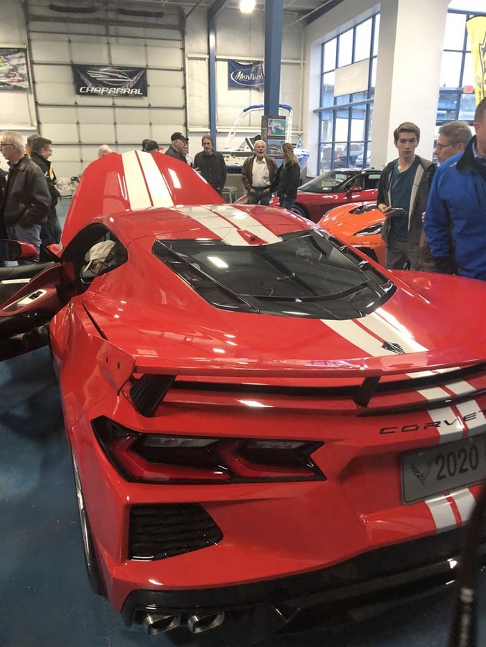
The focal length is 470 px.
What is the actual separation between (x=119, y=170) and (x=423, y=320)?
2.36m

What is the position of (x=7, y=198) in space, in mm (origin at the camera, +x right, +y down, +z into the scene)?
(-2333, -1244, 4664)

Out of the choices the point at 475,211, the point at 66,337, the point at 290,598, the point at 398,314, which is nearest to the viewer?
the point at 290,598

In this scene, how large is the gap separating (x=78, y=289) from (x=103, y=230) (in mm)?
525

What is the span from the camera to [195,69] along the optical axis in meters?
19.0

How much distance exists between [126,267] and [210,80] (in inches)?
762

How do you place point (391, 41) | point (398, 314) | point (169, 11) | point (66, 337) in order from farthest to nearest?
1. point (169, 11)
2. point (391, 41)
3. point (66, 337)
4. point (398, 314)

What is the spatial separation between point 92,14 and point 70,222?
18537 millimetres

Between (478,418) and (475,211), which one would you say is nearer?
(478,418)

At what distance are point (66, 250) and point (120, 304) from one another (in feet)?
3.97

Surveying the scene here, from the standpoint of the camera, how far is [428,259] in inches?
118

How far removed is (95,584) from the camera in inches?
51.0

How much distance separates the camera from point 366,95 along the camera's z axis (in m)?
16.7

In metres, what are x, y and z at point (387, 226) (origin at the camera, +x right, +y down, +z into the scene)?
(1.16, -0.78, 3.79)

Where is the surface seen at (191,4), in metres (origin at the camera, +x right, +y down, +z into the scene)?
(-1.97, -12.14, 17.88)

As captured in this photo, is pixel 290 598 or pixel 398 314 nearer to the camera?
pixel 290 598

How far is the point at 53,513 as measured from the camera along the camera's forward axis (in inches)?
80.3

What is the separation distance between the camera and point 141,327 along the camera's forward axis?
1422 millimetres

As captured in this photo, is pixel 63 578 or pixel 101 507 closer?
pixel 101 507

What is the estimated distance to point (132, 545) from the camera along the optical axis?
1.10 m

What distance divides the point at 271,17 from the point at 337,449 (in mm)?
11153

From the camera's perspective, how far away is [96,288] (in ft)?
6.57

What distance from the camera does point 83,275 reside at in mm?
2986
